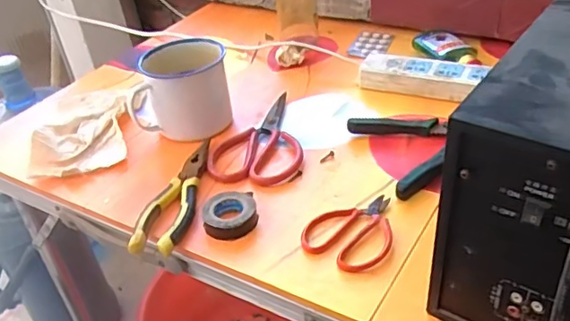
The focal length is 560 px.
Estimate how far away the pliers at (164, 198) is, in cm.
59.9
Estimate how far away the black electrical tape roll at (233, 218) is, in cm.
56.4
